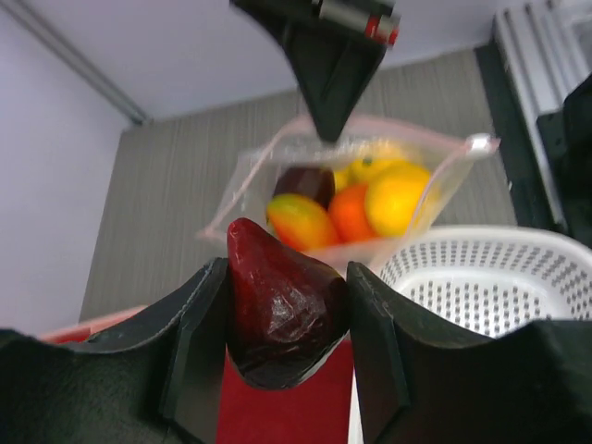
**Question:** I'd like the distance from the camera to the point at (285, 372).
**Answer:** 12 cm

**Question:** I'd like the distance from the camera to the point at (309, 71).
**Answer:** 24 cm

**Question:** I'd like the distance from the camera to the dark purple plum seen at (282, 310).
**Answer:** 12 cm

**Question:** I'd like the distance from the camera to the point at (49, 148).
**Answer:** 62 cm

**Question:** I'd like the distance from the camera to the point at (529, 55).
**Answer:** 54 cm

**Question:** I'd like the distance from the camera to the point at (462, 45).
**Answer:** 60 cm

